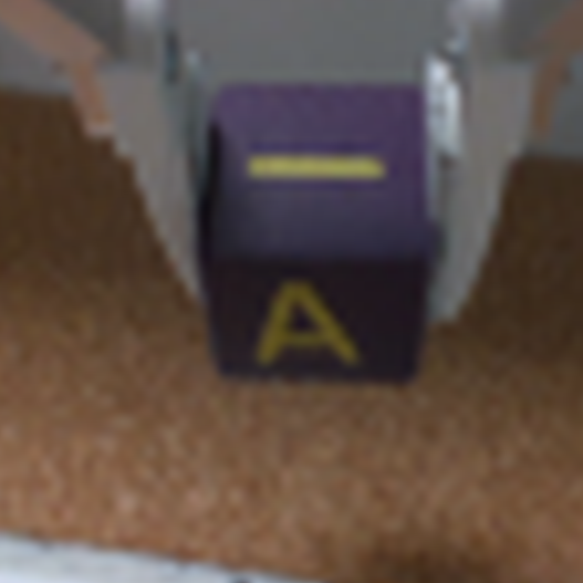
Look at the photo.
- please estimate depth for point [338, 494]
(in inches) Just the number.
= 10.1
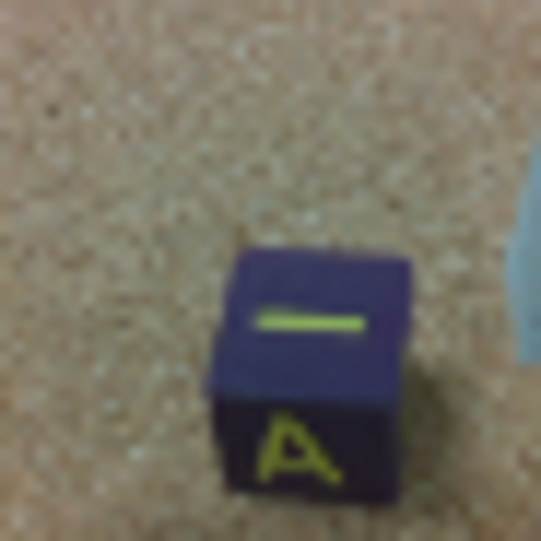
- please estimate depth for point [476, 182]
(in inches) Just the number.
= 11.3
